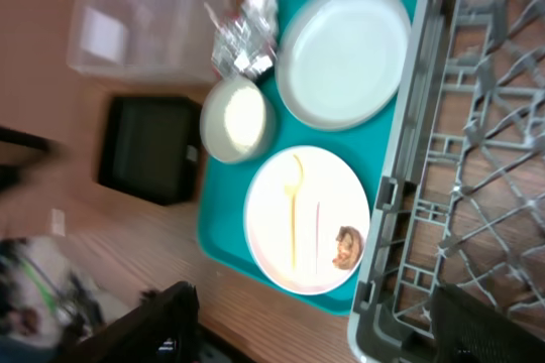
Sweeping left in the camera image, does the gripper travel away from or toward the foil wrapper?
toward
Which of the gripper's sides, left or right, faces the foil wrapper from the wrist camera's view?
left
